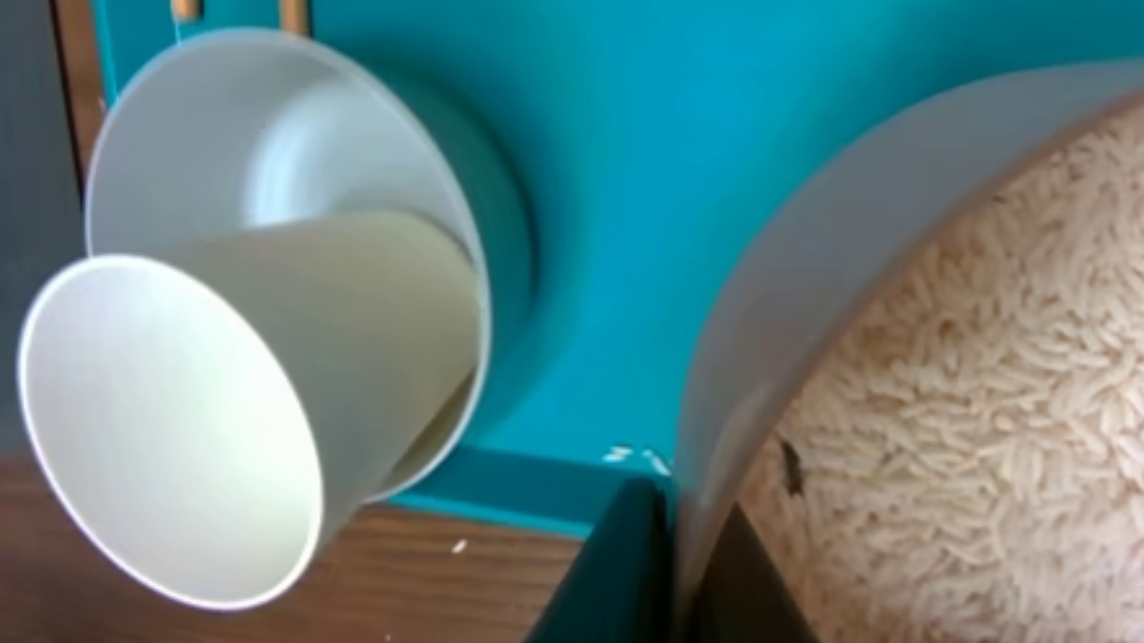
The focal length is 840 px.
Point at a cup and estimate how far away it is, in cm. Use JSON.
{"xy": [246, 362], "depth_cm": 16.4}
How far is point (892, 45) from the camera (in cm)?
19.6
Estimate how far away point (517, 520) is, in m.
0.24
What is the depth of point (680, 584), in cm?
7.3
